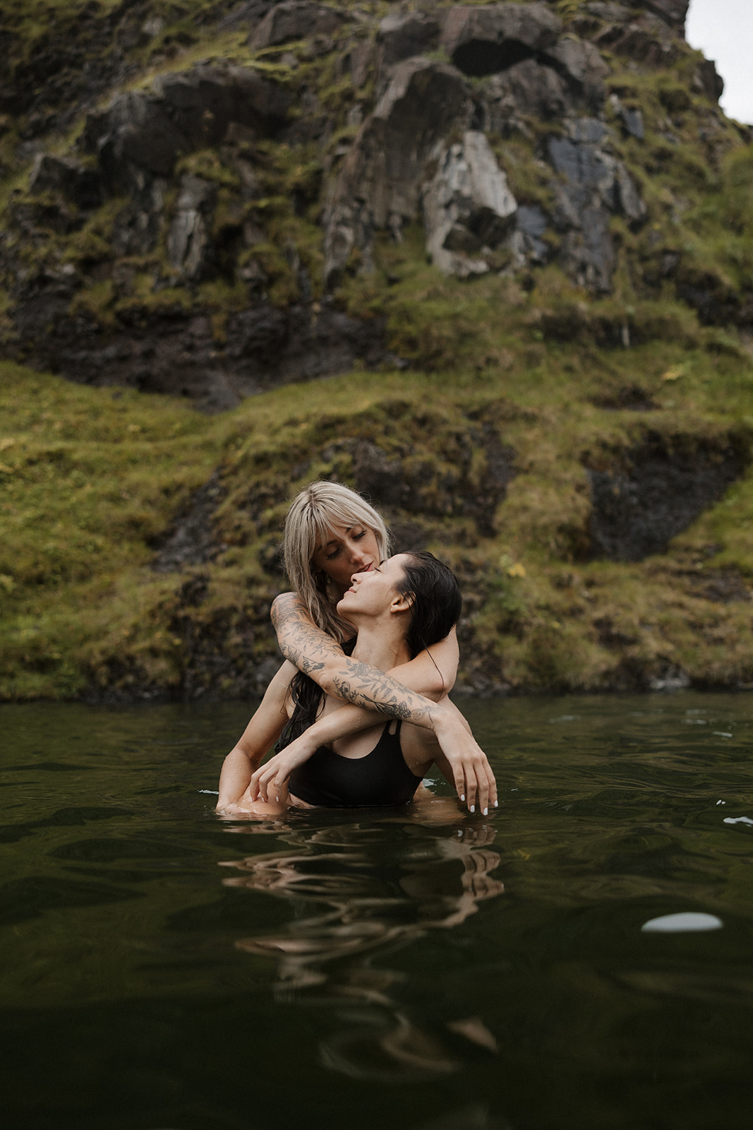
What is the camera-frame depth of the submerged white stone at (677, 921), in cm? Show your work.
Edge pixels: (643, 924), (722, 921)
Real size parallel to the image plane: about 21.8 cm
Apparent size = sqrt((722 - 643)^2 + (924 - 921)^2) = 79 px
Focal length: about 700 px
Depth = focal length * real size / apparent size = 700 * 21.8 / 79 = 193.2 cm
